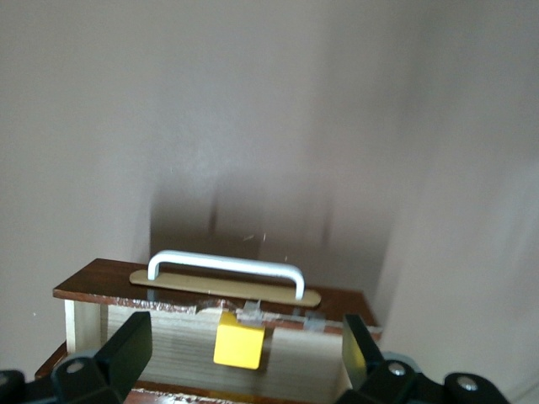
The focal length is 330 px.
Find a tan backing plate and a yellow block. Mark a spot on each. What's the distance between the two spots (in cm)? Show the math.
Tan backing plate: at (248, 290), depth ≈ 35.4 cm
Yellow block: at (238, 341), depth ≈ 34.8 cm
Offset in the image plane ≈ 5.4 cm
Depth offset = 35.4 − 34.8 = 0.6 cm
Straight-line distance = √(offset in the image plane² + depth offset²) = √(5.4² + 0.6²) = 5.4 cm
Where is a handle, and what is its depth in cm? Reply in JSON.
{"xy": [251, 267], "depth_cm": 34.5}
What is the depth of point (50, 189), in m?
0.494
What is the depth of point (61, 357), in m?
0.349
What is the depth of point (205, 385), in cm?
42.4
